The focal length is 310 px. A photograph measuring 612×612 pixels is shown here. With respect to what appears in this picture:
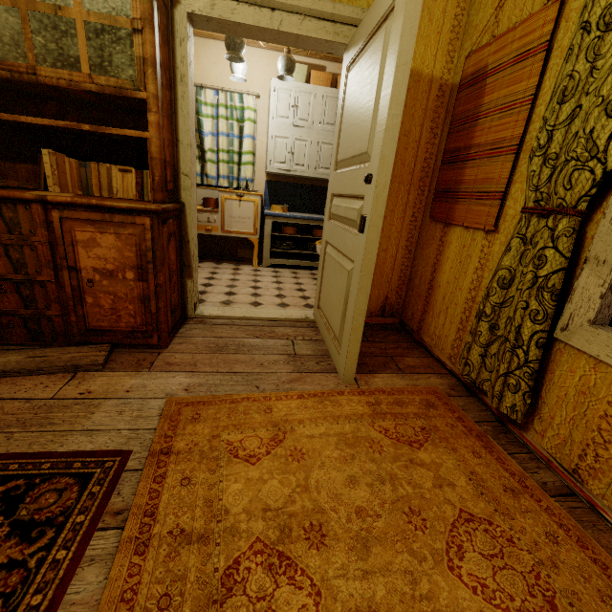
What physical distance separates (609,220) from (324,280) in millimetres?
1676

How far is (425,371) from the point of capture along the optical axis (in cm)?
221

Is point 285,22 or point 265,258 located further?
point 265,258

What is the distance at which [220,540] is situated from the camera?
3.30 feet

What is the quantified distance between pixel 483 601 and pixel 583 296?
1.22 metres

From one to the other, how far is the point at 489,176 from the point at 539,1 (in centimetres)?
87

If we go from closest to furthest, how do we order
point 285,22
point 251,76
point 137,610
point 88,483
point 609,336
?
point 137,610
point 88,483
point 609,336
point 285,22
point 251,76

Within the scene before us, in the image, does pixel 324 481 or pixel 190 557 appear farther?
pixel 324 481

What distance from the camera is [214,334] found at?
2.42 metres

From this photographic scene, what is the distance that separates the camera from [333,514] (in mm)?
1127

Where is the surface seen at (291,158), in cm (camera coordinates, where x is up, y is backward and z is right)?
(208, -430, -21)

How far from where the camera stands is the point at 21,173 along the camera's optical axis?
2.07 meters

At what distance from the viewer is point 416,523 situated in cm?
113

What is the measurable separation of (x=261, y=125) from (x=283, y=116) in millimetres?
566

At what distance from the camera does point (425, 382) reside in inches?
81.4

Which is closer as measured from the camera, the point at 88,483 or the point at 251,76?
the point at 88,483

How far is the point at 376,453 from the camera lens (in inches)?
55.9

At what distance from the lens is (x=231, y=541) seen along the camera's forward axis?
1.01 metres

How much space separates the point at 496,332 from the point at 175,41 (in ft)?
8.83

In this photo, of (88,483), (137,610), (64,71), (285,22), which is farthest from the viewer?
(285,22)

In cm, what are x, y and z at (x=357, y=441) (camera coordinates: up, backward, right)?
(-66, -148, 25)

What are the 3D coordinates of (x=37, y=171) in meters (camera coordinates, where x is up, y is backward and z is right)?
(0.91, -2.07, -1.82)

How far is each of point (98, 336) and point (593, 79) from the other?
9.55ft
